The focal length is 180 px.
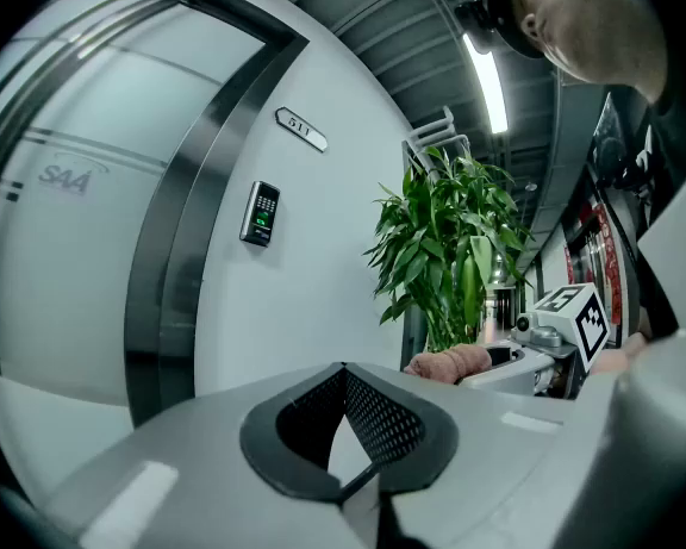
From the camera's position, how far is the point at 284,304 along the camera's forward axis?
536 mm

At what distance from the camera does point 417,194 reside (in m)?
0.642

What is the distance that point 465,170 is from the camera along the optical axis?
1.680 feet

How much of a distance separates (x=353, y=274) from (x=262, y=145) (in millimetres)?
607

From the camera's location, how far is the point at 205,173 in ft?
1.168

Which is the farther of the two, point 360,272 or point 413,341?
point 413,341

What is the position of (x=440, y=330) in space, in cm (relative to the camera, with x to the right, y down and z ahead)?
(37.5, 21.6, 62.7)

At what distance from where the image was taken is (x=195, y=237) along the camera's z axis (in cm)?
34.5

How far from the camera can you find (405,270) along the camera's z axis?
0.552m

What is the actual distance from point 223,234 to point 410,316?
116.6 centimetres

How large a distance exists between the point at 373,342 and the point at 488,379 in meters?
0.785

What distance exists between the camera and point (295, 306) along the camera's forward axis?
0.566 meters

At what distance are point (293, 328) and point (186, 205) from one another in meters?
0.453

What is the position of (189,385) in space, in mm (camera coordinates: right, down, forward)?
(-353, 254, 299)

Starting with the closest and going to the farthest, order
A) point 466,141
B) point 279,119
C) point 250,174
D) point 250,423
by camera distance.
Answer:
point 250,423 < point 250,174 < point 279,119 < point 466,141

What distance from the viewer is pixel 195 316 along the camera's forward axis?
0.333 metres

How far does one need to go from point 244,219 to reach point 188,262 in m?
0.190

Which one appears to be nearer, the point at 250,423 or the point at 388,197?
the point at 250,423

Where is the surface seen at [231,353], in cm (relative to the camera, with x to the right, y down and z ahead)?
(-29.3, 20.6, 40.7)

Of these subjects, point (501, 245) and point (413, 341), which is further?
point (413, 341)

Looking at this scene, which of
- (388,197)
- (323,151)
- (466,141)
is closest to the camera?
(323,151)

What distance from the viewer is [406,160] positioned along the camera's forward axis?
55.58 inches

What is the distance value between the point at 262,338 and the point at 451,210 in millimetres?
756
